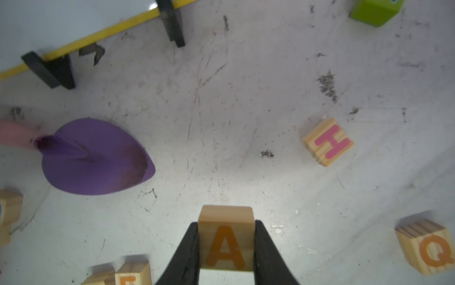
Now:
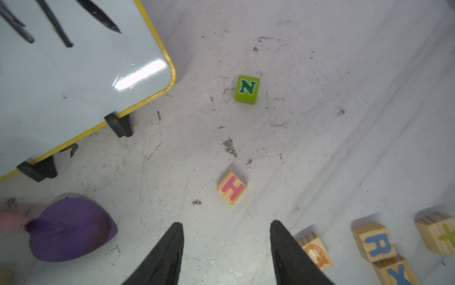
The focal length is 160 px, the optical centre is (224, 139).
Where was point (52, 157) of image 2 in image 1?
[69, 58]
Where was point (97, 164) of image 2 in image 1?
[131, 81]
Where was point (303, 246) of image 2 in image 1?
[421, 236]
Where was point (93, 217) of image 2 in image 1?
[125, 148]
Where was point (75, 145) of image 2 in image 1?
[101, 49]
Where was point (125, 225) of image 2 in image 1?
[165, 166]
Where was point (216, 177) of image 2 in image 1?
[300, 125]
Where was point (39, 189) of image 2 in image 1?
[53, 101]
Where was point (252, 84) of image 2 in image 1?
out of view
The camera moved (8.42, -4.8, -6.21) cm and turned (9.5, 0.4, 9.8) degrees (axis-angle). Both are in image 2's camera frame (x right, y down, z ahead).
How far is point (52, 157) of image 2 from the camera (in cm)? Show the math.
In image 1: (69, 58)
Lens distortion: small, but non-square pixels can throw off triangulation
Depth ≈ 25.5 cm
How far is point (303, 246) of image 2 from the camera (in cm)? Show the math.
In image 1: (421, 236)
Lens distortion: small, but non-square pixels can throw off triangulation
Depth ≈ 18.4 cm
